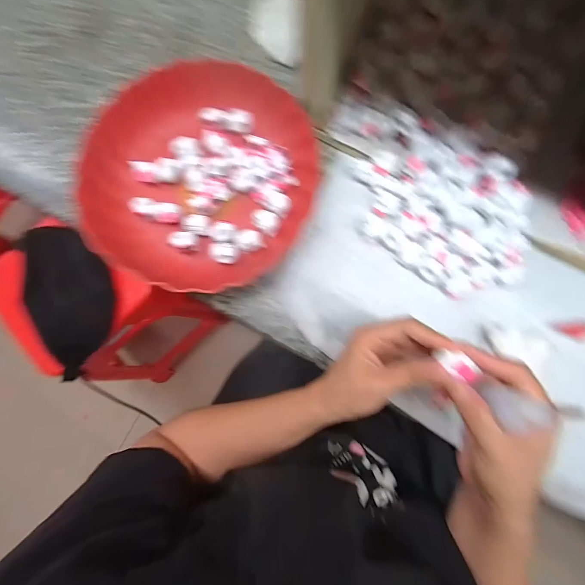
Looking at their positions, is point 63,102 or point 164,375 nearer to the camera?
point 63,102

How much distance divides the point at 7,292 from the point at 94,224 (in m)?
0.42

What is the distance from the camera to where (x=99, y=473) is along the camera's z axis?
0.27 meters

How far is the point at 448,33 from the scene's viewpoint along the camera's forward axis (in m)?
0.29

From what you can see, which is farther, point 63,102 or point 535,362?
point 63,102

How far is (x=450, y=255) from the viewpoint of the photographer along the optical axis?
1.020 ft

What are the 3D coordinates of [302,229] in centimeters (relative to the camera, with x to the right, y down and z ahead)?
(1.1, -6.9, 34.1)

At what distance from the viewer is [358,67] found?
31.1 cm

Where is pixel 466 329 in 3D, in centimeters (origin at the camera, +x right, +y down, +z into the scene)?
(17.6, 3.8, 31.6)

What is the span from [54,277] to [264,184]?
18.92 inches

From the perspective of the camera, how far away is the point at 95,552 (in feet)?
0.52

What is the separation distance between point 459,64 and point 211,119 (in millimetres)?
257

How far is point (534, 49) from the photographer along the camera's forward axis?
303 millimetres

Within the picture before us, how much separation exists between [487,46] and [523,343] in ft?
0.95

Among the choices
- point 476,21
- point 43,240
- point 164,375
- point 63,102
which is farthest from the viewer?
point 164,375

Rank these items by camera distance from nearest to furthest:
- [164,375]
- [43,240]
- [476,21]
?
[476,21] < [43,240] < [164,375]

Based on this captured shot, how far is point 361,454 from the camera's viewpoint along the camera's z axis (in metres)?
0.34

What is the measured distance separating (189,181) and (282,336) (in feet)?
0.64

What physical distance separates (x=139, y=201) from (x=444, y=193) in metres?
0.32

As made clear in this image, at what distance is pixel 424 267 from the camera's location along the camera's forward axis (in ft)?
1.04

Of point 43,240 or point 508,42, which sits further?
point 43,240

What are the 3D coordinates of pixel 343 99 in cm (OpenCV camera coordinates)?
(5.3, -20.2, 32.1)

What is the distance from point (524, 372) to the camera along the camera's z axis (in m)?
0.21
